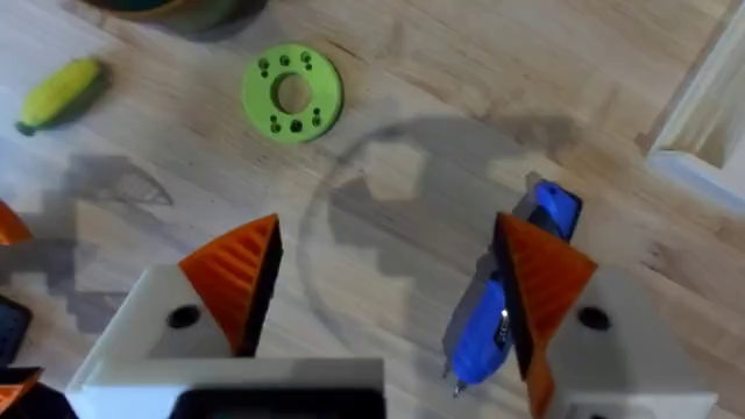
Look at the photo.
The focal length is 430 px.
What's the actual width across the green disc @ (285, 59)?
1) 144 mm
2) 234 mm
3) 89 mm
3
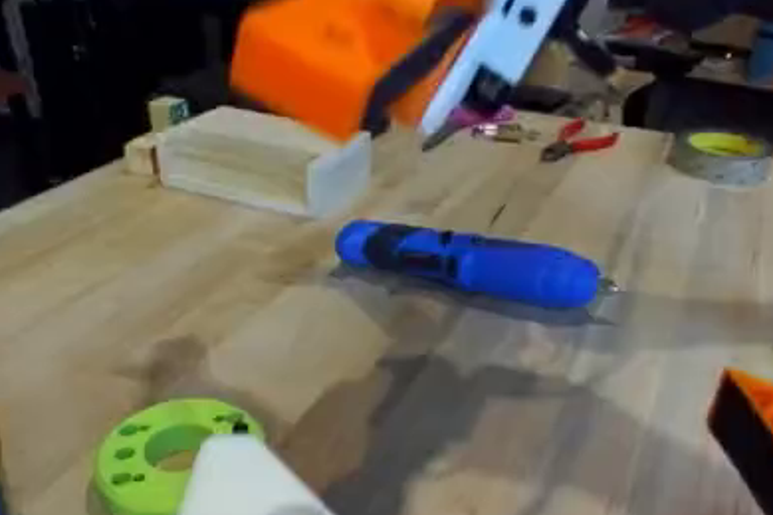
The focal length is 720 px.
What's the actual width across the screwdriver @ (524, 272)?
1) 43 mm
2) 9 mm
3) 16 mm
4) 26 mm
1
